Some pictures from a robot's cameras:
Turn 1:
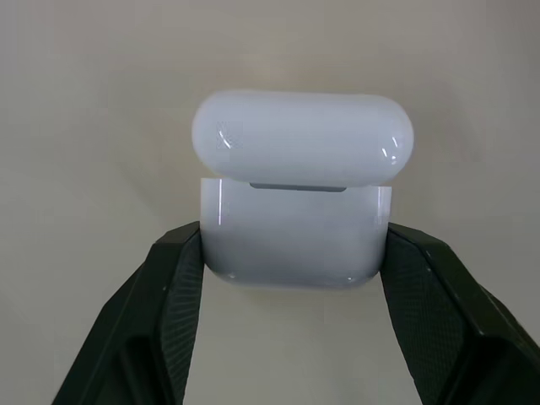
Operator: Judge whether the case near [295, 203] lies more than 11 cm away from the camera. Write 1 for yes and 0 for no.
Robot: 0
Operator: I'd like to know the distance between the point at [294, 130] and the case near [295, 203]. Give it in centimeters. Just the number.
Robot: 2.0
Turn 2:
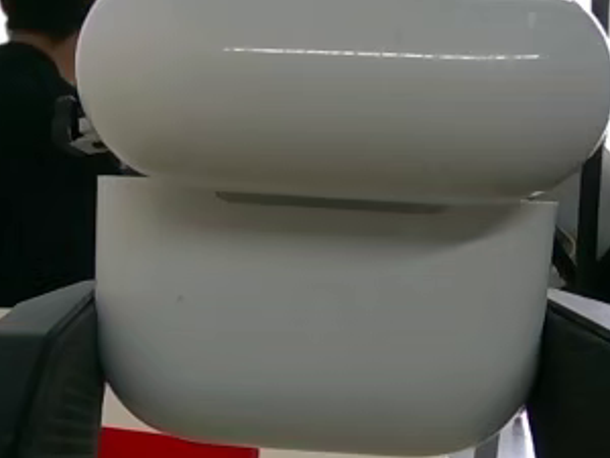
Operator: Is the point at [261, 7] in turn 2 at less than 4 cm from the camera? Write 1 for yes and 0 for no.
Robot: 0
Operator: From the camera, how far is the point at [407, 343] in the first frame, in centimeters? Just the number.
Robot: 7.8
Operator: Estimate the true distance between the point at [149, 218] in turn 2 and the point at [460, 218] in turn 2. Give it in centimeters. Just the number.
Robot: 3.2
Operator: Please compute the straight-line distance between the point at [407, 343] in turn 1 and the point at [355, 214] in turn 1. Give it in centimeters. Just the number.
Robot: 3.3
